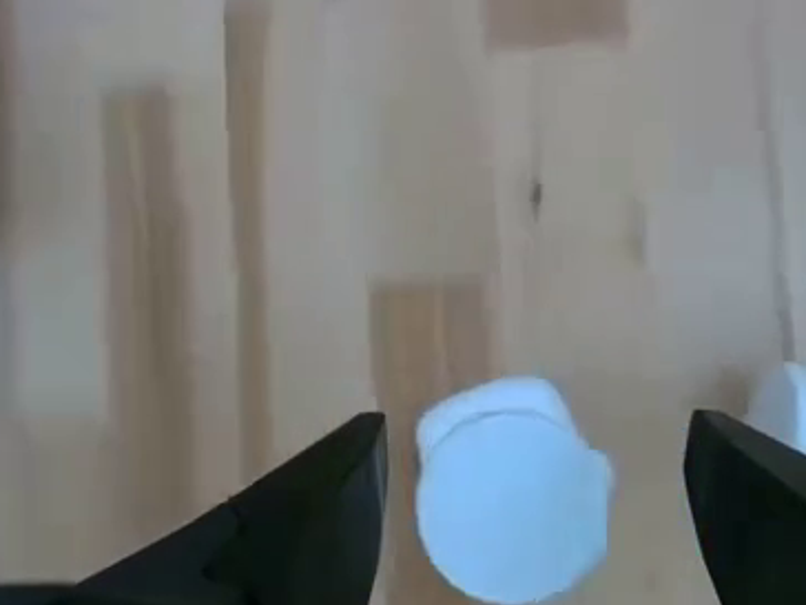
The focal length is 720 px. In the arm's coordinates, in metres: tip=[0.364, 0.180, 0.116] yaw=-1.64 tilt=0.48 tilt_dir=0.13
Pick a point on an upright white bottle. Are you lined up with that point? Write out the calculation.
Upright white bottle: at (512, 521)
Spot straight below the gripper: (537, 432)
Offset right in the image ≈ -0.006 m
Offset up in the image ≈ -0.018 m
Image right, in the arm's axes = (cos(yaw), sin(yaw)) = (cos(-1.64), sin(-1.64)) = (-0.069, -0.998)
Image up, in the arm's axes = (-sin(yaw), cos(yaw)) = (0.998, -0.069)
Move = offset right * image right + offset up * image up = -0.006 * (-0.069, -0.998) + (-0.018) * (0.998, -0.069) = (-0.018, 0.007) m
Goal = tip + move = (0.364, 0.180) + (-0.018, 0.007) = (0.346, 0.187) m
Distance to move = sqrt((-0.018)^2 + 0.007^2) = 0.019 m
Lined up (within 0.02 m)? 0.019 < 0.02, so yes
